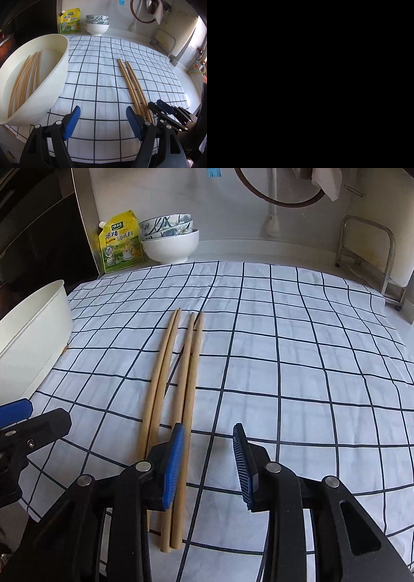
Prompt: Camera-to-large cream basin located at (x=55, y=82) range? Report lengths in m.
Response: about 0.106 m

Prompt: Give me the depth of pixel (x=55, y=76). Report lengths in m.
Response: about 0.097 m

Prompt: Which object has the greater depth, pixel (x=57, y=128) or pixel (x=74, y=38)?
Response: pixel (x=74, y=38)

